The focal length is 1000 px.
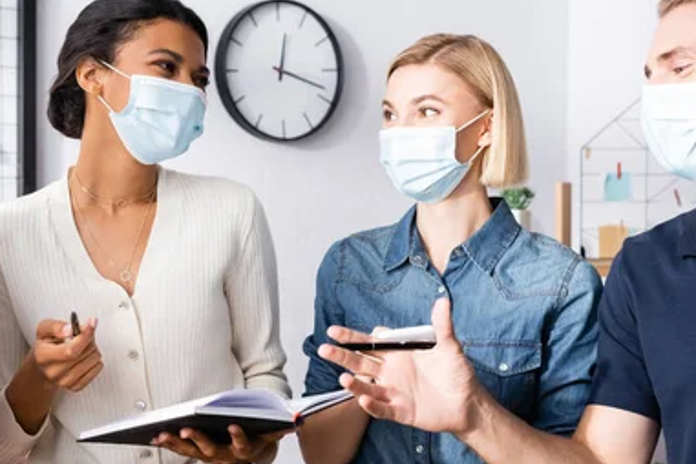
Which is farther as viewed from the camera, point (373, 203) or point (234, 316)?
point (373, 203)

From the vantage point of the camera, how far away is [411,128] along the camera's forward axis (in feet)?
5.71

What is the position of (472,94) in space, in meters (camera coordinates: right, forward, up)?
(0.21, 1.73, 0.24)

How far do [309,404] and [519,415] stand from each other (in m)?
0.44

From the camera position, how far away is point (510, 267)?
5.48 feet

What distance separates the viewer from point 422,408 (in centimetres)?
141

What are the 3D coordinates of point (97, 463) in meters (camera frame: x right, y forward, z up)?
(-0.41, 1.62, -0.37)

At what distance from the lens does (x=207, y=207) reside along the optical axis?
1761 mm

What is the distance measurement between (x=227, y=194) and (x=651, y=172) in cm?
194

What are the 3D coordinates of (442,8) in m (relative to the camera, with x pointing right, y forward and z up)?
(0.32, 3.35, 0.75)

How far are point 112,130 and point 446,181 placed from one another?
0.61 m

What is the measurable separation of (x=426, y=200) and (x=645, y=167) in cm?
177

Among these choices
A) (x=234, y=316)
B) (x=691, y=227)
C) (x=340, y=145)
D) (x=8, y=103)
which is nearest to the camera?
(x=691, y=227)

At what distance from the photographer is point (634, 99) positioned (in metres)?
3.33

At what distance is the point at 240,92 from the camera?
9.91 feet

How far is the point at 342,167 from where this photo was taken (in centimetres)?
322

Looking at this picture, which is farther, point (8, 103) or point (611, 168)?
point (611, 168)

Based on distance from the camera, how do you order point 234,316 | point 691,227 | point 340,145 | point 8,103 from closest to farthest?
1. point 691,227
2. point 234,316
3. point 8,103
4. point 340,145

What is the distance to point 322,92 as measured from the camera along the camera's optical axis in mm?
3146

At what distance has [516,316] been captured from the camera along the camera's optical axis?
1.63 m

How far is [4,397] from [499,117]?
0.93m

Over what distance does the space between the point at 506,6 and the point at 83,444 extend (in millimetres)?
2363

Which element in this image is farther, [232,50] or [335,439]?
[232,50]
